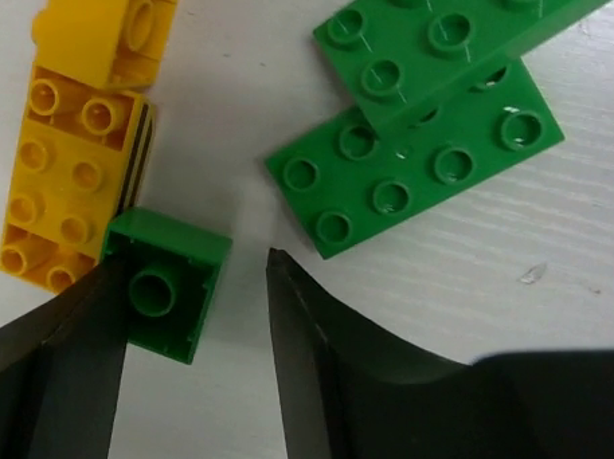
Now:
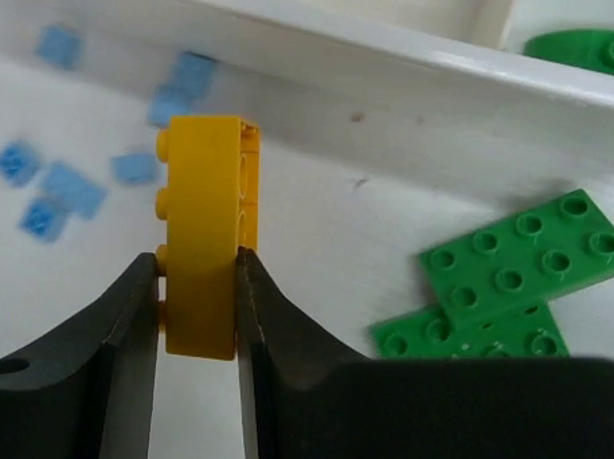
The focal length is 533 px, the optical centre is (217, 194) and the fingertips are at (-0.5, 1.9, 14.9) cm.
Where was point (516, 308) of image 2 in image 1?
[469, 78]
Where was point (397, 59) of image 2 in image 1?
out of view
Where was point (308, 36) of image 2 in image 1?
out of view
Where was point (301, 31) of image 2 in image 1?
out of view
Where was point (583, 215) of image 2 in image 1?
out of view
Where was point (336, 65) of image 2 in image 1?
out of view
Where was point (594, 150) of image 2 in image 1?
out of view
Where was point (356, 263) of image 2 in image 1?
[232, 68]
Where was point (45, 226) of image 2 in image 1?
out of view
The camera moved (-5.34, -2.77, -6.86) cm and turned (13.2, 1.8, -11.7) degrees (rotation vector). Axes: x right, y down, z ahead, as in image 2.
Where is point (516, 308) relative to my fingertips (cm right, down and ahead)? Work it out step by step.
Same point in image 1: (469, 78)
Lens distortion: small
With the camera's turn undone = (469, 78) rotated by (-13.2, -1.8, 11.7) degrees = (451, 253)
Parallax in x = 451 − 516 = -65 px
Pixels from centre = 451 − 217 = 234 px
Depth = (focal length × move right − pixels from centre × move ahead) ÷ parallax = (533 × (-5.34) − 234 × (-6.86)) ÷ (-65) = (-2846.22 − (-1605.24)) ÷ (-65) = -1240.98 ÷ (-65) = 19.1 cm
Right of the camera = (x − centre x) × depth ÷ focal length = (516 − 217) × 19.1 ÷ 533 = 10.7 cm
Down from the camera = (y − centre y) × depth ÷ focal length = (308 − 194) × 19.1 ÷ 533 = 4.1 cm
Offset = (right, down, depth) − fingertips = (10.7, 4.1, 19.1) − (-0.5, 1.9, 14.9) = (11.2, 2.2, 4.2) cm
If I closed now, would that point be between the fingertips? no
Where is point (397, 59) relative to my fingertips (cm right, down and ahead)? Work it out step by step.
Same point in image 1: out of view, so can't triangulate
Depth ≈ 13.0 cm
Right of the camera = (x − centre x) × depth ÷ focal length = (397 − 217) × 13.0 ÷ 533 = 4.4 cm
Down from the camera = (y − centre y) × depth ÷ focal length = (59 − 194) × 13.0 ÷ 533 = -3.3 cm
Offset = (right, down, depth) − fingertips = (4.4, -3.3, 13.0) − (-0.5, 1.9, 14.9) = (4.9, -5.2, -1.9) cm
If I closed now, would that point be between the fingertips? no
